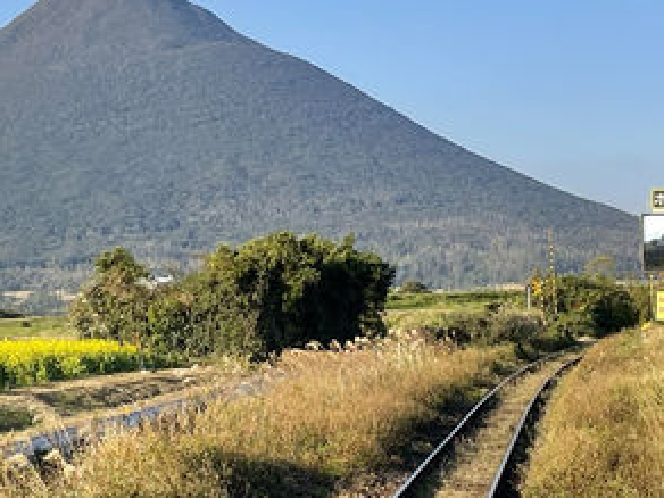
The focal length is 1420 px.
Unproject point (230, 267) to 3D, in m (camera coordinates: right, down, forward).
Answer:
(-2.77, 0.50, 38.82)

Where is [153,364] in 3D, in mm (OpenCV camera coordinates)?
(-4968, 3232, 39399)

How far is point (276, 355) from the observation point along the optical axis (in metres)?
35.6

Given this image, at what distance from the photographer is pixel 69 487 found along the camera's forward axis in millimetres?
11660

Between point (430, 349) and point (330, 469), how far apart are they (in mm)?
17384

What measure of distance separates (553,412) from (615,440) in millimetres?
5380

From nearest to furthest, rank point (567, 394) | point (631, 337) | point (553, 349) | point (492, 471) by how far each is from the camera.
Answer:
point (492, 471) < point (567, 394) < point (631, 337) < point (553, 349)

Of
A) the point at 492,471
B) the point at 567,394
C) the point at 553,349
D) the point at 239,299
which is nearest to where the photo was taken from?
the point at 492,471

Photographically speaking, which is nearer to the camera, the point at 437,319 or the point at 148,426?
the point at 148,426

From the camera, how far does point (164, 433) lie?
1471cm

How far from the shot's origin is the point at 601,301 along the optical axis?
76.0 meters

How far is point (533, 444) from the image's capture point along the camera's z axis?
64.4 feet

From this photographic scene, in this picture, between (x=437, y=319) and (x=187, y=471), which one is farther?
(x=437, y=319)

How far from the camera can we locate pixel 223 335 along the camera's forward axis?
38523mm

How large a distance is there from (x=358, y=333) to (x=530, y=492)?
28.3 m

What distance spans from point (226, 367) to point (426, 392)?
22.7 feet

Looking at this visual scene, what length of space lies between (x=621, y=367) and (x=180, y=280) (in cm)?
1673

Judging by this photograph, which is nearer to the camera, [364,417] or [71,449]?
[71,449]

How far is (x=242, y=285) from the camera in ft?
126

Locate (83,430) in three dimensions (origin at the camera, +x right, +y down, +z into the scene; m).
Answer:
(-2.44, 1.79, 13.84)

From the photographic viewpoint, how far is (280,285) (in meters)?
39.1

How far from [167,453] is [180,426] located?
2.24m

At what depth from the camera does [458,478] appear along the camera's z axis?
660 inches
